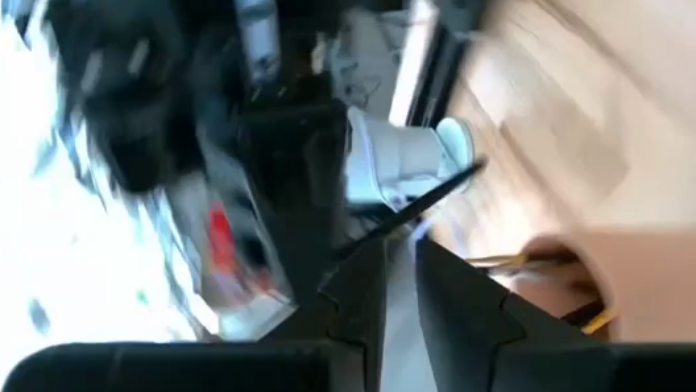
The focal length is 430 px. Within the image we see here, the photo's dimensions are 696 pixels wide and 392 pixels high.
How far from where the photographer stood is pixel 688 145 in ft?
0.856

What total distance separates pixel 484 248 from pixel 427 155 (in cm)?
13.4

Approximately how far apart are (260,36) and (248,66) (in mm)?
13

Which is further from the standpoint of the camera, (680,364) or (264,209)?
(264,209)

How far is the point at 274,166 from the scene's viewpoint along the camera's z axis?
0.177 metres

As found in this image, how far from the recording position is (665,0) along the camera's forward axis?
0.870 feet

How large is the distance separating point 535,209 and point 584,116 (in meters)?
0.108

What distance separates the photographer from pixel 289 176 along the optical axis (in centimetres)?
17.6

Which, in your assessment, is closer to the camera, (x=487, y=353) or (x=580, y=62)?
(x=487, y=353)

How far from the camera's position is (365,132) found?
49.9 cm

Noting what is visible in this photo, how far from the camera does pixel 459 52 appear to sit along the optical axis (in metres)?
0.522

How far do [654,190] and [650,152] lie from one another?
27mm

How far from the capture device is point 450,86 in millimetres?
559

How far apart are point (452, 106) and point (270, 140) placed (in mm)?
431

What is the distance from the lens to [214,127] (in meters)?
0.177

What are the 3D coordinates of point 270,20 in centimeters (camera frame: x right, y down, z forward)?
(-2.8, -6.5, 15.6)

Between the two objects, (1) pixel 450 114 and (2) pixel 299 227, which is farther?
(1) pixel 450 114

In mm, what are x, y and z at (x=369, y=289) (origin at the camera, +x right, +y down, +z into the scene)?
(4, 17, 77)

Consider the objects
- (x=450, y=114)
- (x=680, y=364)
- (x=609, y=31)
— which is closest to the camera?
(x=680, y=364)

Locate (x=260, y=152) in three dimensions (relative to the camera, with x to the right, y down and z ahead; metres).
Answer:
(-0.036, -0.018, 0.176)

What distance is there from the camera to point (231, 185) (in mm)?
186

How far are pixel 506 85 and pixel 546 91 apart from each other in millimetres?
63

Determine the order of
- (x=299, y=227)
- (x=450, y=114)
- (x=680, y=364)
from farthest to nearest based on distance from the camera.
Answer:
1. (x=450, y=114)
2. (x=299, y=227)
3. (x=680, y=364)
